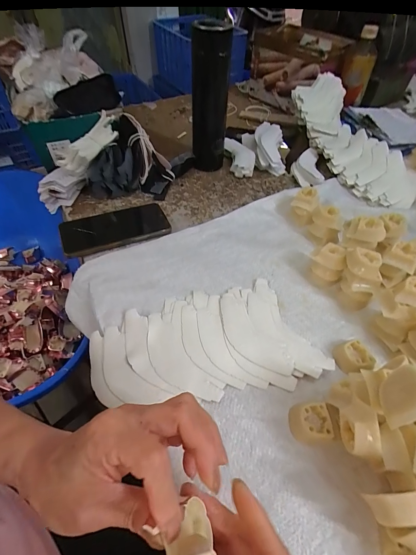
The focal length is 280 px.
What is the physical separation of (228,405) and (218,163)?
1.570 feet

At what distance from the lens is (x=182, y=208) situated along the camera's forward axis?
49.8cm

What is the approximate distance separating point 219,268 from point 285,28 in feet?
2.941

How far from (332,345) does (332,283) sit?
0.095 m

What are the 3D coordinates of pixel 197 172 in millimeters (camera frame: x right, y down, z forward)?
(-22, -220, 580)

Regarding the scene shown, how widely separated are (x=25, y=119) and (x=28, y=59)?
306 millimetres

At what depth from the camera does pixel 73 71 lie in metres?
0.503

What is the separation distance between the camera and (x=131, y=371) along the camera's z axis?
302 millimetres

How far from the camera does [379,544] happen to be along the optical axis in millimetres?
225

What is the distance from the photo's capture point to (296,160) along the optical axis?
59.3cm

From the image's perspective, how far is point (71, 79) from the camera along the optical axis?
0.502 metres

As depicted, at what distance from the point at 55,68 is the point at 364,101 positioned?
2.490 feet

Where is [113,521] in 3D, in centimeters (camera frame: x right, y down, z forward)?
(-5.4, 13.9, 15.9)

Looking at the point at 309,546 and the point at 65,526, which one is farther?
the point at 309,546

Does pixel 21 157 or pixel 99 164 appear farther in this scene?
pixel 21 157

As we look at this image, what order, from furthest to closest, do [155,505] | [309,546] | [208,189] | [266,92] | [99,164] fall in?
[266,92] → [208,189] → [99,164] → [309,546] → [155,505]

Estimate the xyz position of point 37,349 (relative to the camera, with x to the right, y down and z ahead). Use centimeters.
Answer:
(-29.2, 12.3, 47.5)

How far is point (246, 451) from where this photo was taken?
26.3 cm

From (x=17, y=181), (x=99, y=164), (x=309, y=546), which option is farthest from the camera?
(x=17, y=181)

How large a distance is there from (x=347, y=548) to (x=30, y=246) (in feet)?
2.742

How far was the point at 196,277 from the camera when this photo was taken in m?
0.393

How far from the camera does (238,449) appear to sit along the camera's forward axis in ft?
0.865

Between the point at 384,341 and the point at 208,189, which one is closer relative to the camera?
the point at 384,341
